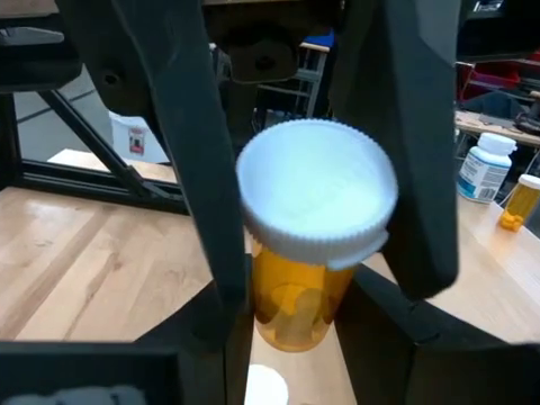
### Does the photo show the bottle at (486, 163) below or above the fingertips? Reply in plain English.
In the photo, the bottle at (486, 163) is above the fingertips.

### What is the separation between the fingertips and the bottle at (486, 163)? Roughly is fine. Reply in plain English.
About 45 cm from the bottle at (486, 163).

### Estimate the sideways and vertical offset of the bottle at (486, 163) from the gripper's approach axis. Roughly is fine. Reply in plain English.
Move 28 cm to the right and 6 cm down.

